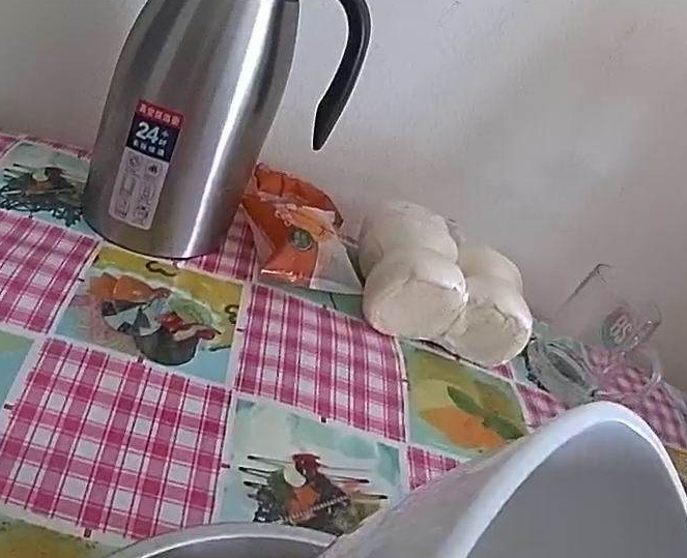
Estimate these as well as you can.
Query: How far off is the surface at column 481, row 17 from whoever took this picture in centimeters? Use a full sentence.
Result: The z-distance from the camera to the surface at column 481, row 17 is 55.2 centimetres.
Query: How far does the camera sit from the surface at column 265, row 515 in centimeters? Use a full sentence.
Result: In this image, the depth of the surface at column 265, row 515 is roughly 32.2 centimetres.
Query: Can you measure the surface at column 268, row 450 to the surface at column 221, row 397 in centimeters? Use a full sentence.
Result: Taking depth into account, the surface at column 268, row 450 and the surface at column 221, row 397 are 4.7 centimetres apart.
